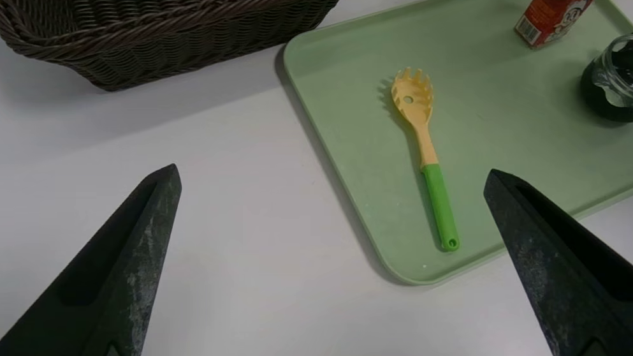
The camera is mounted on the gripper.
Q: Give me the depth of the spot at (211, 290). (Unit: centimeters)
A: 31.4 cm.
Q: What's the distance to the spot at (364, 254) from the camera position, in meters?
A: 0.339 m.
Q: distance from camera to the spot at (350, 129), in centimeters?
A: 38.6 cm.
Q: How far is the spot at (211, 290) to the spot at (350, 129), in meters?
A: 0.189 m.
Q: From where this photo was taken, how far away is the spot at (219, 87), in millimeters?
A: 396 mm.
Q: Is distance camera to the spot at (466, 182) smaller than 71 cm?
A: Yes.
